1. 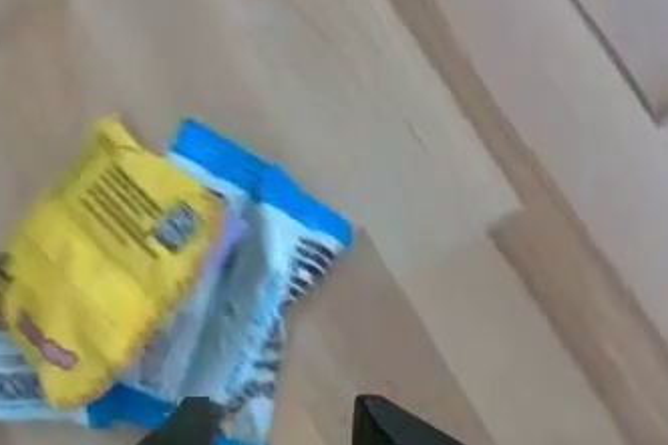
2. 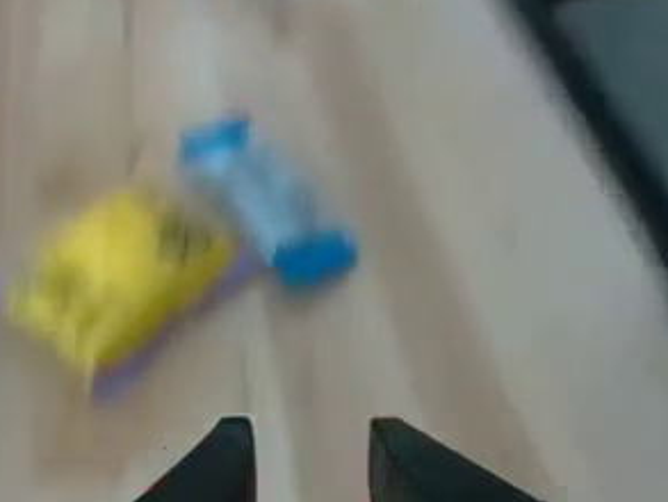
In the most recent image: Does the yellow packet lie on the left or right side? Left.
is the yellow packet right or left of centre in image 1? Left.
